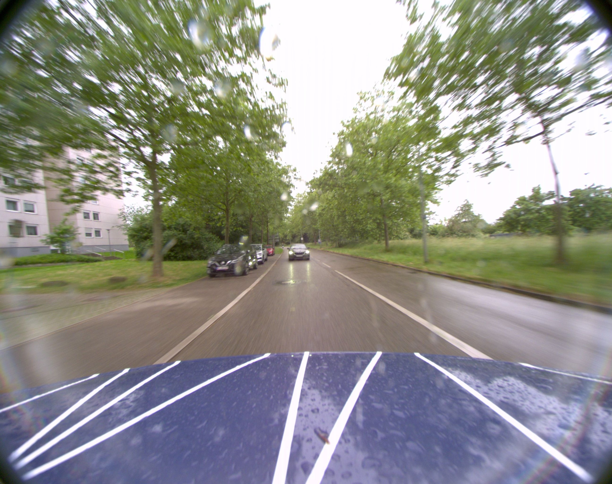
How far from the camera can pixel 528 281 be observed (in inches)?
244

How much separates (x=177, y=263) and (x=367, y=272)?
16.2m

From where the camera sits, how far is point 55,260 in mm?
23025

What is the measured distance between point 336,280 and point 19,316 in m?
9.80

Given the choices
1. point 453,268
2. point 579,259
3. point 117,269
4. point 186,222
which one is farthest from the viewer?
point 186,222

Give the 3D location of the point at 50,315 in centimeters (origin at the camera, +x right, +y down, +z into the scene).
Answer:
(-702, 193, 587)

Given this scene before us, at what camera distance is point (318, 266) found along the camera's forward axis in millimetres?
14355

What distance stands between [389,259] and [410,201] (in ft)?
13.5

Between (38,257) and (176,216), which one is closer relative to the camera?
(176,216)

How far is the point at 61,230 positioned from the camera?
2511 cm

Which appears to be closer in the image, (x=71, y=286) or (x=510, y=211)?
(x=71, y=286)

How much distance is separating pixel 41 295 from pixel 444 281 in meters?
15.5

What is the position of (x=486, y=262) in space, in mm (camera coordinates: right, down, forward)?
(7829, 777, 9391)

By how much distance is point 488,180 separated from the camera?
331 inches

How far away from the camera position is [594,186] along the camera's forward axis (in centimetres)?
3265

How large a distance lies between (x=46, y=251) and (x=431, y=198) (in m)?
43.2

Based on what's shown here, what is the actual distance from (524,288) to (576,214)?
144 feet

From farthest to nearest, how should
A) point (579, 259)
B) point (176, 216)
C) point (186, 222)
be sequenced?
1. point (186, 222)
2. point (176, 216)
3. point (579, 259)

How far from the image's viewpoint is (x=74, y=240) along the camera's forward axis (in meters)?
30.2

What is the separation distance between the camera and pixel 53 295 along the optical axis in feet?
27.2

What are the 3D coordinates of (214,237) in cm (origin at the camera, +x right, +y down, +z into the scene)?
(-1164, -91, 2701)

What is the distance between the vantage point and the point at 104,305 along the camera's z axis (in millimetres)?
6565

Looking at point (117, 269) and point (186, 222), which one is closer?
point (117, 269)
